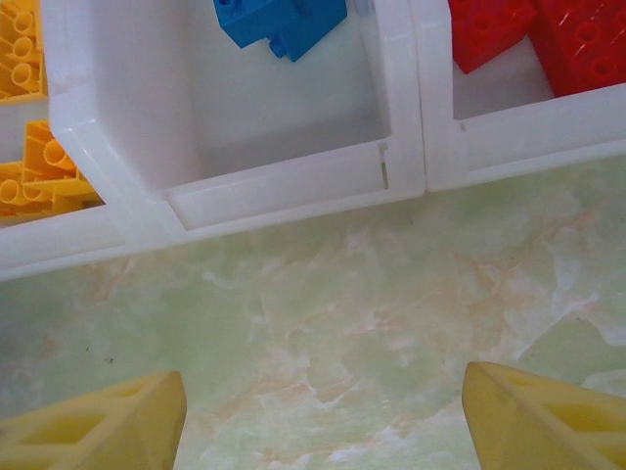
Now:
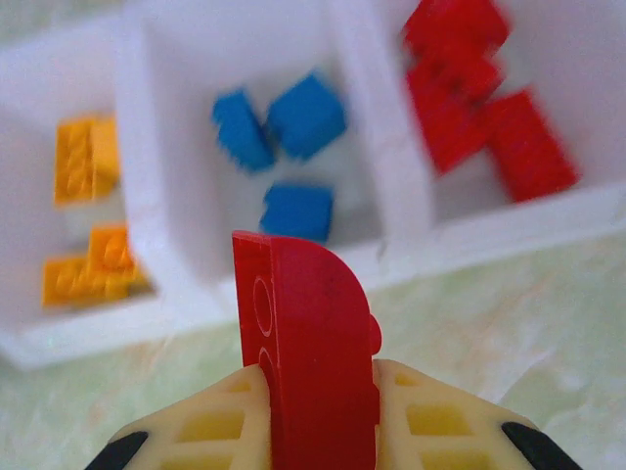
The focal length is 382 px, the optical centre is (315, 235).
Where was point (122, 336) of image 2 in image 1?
[66, 255]
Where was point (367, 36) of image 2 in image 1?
out of view
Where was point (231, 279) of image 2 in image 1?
[189, 185]
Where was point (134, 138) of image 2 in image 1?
out of view
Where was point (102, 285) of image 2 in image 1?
[48, 197]
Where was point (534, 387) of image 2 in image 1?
[569, 339]
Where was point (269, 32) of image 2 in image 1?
out of view
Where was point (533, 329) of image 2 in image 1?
[574, 267]
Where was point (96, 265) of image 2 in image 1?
[33, 169]
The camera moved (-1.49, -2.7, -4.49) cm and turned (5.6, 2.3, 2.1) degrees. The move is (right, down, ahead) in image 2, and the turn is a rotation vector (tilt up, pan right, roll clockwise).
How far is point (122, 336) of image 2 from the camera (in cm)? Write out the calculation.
In image 1: (66, 255)
Lens distortion: small
Without the rotation = (66, 255) rotated by (-5.6, -2.3, -2.1) degrees = (42, 304)
Parallax in x = 42 - 122 = -80 px
Pixels from centre = 42 - 315 = -273 px
Depth = (focal length · move right - pixels from centre · move ahead) / parallax = (382 · (-1.49) - (-273) · (-4.49)) / (-80) = (-569.18 - 1225.77) / (-80) = -1794.95 / (-80) = 22.4 cm
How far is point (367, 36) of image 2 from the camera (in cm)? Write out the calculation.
In image 1: out of view, so can't triangulate
Estimated depth ≈ 18.3 cm
